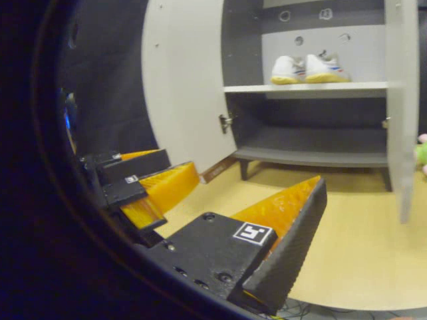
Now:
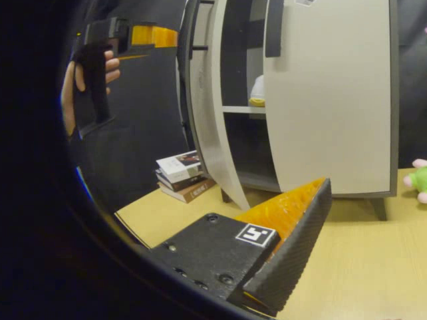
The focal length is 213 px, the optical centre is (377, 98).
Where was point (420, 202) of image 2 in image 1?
[425, 174]
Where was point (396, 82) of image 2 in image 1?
hidden
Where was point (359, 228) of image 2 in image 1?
[369, 197]
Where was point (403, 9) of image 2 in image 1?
out of view
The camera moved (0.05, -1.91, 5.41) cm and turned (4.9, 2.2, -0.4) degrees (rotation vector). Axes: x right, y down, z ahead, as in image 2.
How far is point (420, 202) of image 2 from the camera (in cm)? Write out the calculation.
Same point in image 1: (425, 174)
Lens distortion: too large to triangulate
Estimated depth ~ 54.2 cm
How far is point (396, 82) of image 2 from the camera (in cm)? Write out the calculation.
Same point in image 1: hidden, so can't triangulate
Estimated depth ~ 42.8 cm
